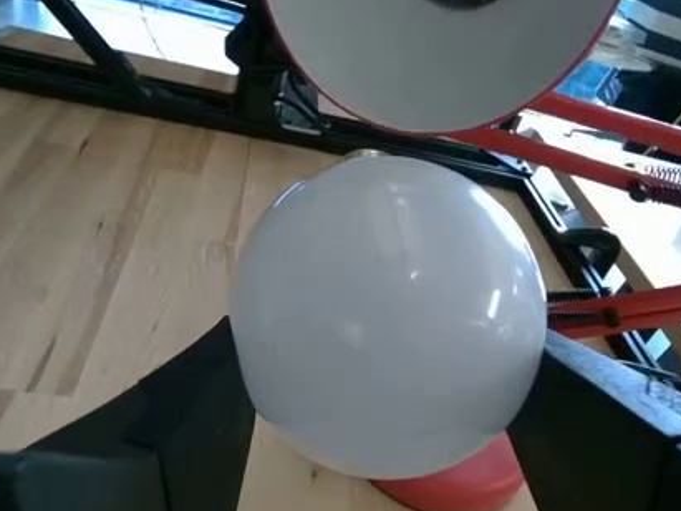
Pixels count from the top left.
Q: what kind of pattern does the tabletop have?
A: it has a light wood grain with darker streaks and a few knots.
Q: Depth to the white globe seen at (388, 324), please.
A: 7.7 cm
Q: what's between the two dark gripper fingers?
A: a round, shiny white globe
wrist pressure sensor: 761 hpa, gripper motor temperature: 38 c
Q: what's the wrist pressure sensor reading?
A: 761 hpa
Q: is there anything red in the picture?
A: yes, there are some red parts in view.
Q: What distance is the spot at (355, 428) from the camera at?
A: 8.1 cm
